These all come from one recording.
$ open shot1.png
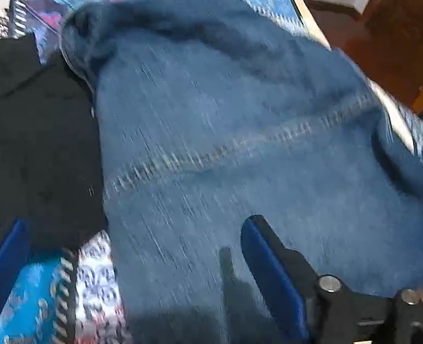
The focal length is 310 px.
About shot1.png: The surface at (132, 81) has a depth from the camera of 214mm.
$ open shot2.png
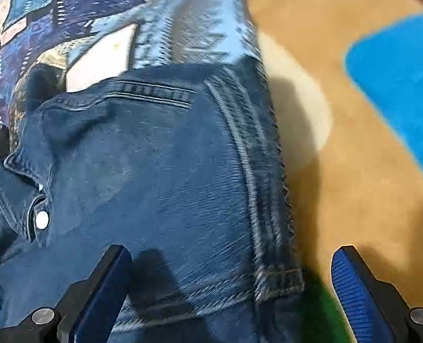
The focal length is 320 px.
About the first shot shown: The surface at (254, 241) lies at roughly 107mm from the camera.
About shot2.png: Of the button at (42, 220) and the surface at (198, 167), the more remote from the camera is the button at (42, 220).
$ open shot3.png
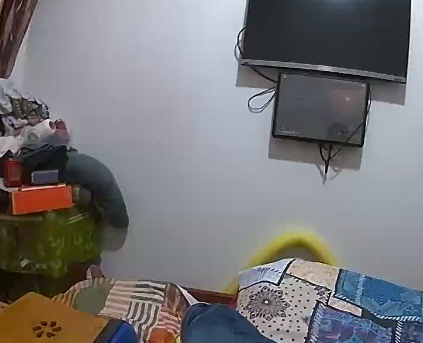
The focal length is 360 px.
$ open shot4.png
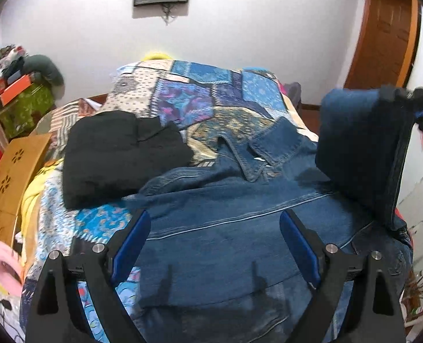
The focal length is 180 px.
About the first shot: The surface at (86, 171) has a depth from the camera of 205mm.
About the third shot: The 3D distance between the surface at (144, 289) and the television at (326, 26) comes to 1261mm.
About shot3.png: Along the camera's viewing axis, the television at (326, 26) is 1412mm out.
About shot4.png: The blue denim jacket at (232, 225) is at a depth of 237mm.
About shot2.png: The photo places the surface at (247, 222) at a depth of 107mm.
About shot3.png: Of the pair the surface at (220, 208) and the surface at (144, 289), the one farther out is the surface at (220, 208).
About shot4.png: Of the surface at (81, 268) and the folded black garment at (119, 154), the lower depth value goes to the surface at (81, 268).
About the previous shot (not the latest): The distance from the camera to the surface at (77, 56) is 1799mm.
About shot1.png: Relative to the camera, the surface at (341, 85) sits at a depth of 224mm.
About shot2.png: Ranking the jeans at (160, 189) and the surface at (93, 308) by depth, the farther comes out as the jeans at (160, 189).
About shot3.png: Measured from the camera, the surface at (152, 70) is 1695mm away.
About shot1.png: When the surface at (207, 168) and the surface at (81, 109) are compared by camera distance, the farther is the surface at (81, 109).
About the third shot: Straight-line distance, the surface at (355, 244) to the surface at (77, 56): 1719mm.
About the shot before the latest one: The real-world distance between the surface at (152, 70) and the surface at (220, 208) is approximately 746mm.
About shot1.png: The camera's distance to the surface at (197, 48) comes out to 229mm.
